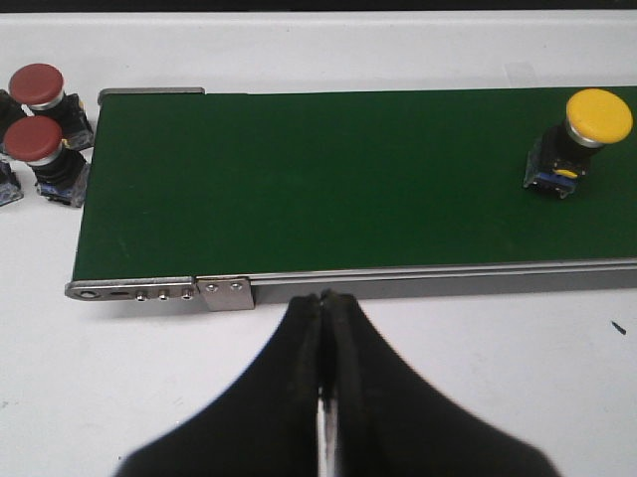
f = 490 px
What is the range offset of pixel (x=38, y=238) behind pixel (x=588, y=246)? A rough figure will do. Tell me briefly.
The difference in camera distance, pixel (x=38, y=238) minus pixel (x=588, y=246), is 52mm.
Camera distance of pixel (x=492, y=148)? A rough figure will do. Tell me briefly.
The distance between the lens and pixel (x=492, y=148) is 368mm.
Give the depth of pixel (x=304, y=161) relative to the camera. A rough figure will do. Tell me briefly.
The depth at pixel (x=304, y=161) is 354mm.
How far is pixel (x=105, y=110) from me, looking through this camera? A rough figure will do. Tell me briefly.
Measured from the camera, pixel (x=105, y=110) is 363mm away.
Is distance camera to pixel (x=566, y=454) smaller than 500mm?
Yes.
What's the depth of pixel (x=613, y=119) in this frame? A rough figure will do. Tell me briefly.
From the lens, pixel (x=613, y=119) is about 303mm away.
